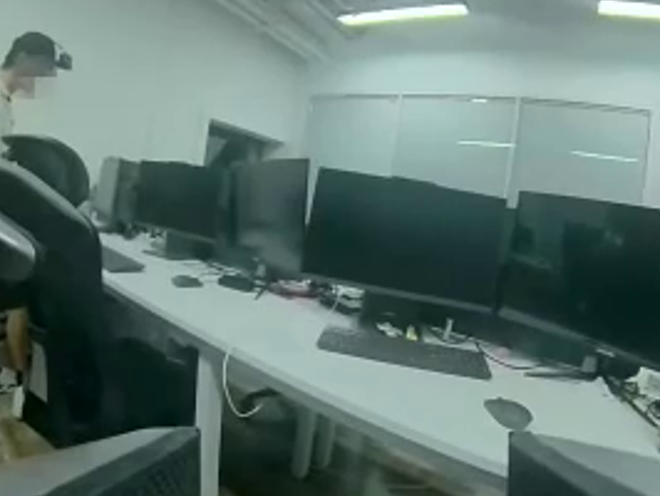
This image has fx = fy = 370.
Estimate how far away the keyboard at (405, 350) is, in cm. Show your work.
Physical size ≈ 42.0 cm
Edge pixels: (322, 334), (487, 367)
Apparent size = √((487 - 322)² + (367 - 334)²) = 168 px
Distance from the camera = focal length × physical size / apparent size = 370 × 42.0 / 168 = 92.5 cm
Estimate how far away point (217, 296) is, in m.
1.15
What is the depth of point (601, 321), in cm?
80.0
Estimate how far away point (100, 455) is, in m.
0.07
